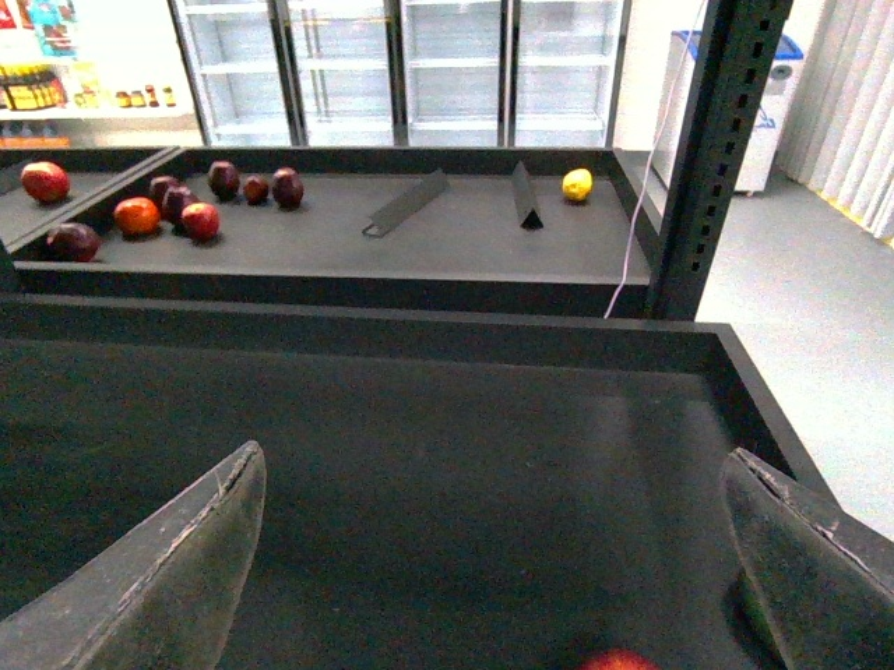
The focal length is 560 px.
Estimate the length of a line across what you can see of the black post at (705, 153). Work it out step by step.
Actual size ~ 7.2 cm
Edges: (679, 145), (740, 164)
Apparent size = sqrt((740 - 679)**2 + (164 - 145)**2) = 64 px
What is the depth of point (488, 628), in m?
0.469
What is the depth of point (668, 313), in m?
0.768
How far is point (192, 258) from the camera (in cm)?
107.8
